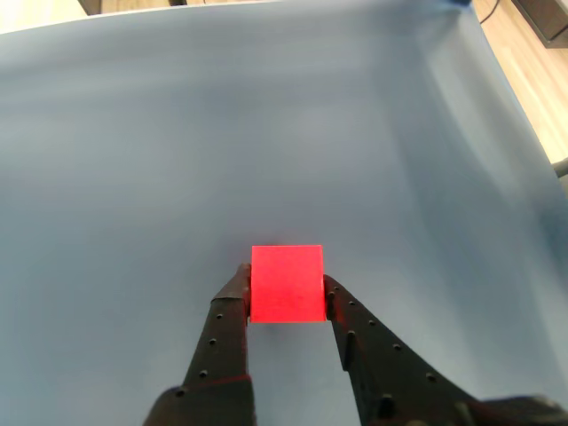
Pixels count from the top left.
Camera-to-point at (498, 90) range?
[a] 0.234 meters
[b] 0.049 meters
[c] 0.108 meters
[d] 0.023 meters
=> [a]
From where this photo was taken, how far away is the point at (272, 232)?
[a] 0.373 meters
[b] 0.203 meters
=> [b]
In this image, which is closer: the point at (45, 387) or the point at (507, 118)?
[a] the point at (507, 118)
[b] the point at (45, 387)
=> [b]
depth of the point at (313, 76)
[a] 0.240 meters
[b] 0.130 meters
=> [a]
I'm checking: the point at (423, 57) further than 0.54 meters from the camera?
[a] No
[b] Yes
=> [a]
Report the depth value at the point at (407, 29).
[a] 0.024 meters
[b] 0.249 meters
[c] 0.052 meters
[d] 0.114 meters
=> [b]
How far does the point at (45, 387) sit from the point at (507, 118)?
[a] 0.343 meters
[b] 0.716 meters
=> [a]
